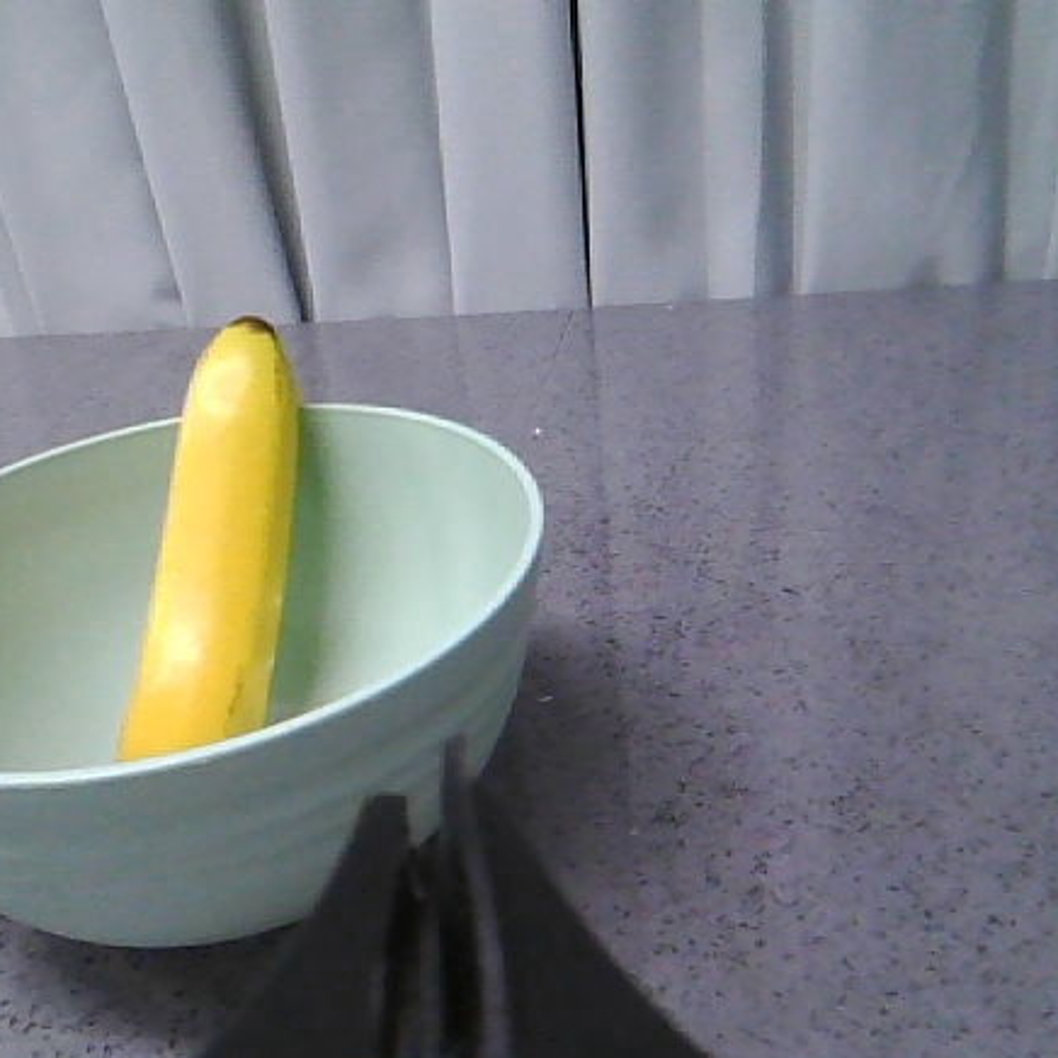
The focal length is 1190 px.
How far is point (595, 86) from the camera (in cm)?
70.6
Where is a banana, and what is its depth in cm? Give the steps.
Location: (217, 600)
Edges: (164, 534), (288, 558)
Apparent size = sqrt((288 - 164)^2 + (558 - 534)^2) = 126 px
True size: about 3.9 cm
Depth = focal length * true size / apparent size = 1190 * 3.9 / 126 = 36.8 cm
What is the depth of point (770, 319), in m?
0.708
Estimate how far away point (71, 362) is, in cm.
80.9
